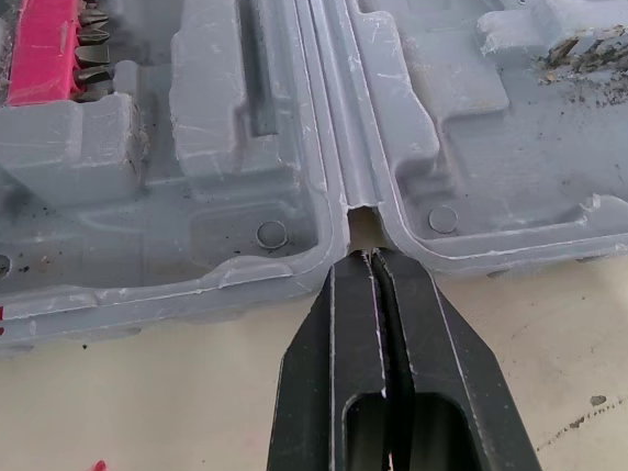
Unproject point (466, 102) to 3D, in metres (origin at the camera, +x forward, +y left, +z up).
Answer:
(0.123, -0.044, 0.038)

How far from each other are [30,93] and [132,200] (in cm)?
4.3

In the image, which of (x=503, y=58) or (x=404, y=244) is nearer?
(x=404, y=244)

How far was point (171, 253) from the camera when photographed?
0.359 ft

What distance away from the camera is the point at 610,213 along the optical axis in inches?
3.84

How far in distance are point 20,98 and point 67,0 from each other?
3.7 centimetres

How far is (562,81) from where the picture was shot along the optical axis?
0.428ft

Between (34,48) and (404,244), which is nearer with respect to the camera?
(404,244)

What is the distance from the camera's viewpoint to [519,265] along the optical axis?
0.10m

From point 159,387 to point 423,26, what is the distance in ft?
0.42

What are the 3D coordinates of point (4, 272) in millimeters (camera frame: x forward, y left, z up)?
(113, 80, -10)

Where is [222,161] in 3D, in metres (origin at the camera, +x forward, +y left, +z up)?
(0.111, 0.023, 0.019)

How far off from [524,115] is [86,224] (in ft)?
0.42

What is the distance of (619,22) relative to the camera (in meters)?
0.12

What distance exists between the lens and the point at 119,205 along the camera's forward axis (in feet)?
0.38

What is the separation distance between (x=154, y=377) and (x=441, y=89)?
0.11 meters

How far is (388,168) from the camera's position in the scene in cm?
10.1

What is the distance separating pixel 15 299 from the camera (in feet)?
0.32

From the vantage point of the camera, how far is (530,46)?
12.5 centimetres

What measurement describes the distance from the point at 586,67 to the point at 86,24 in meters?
0.16
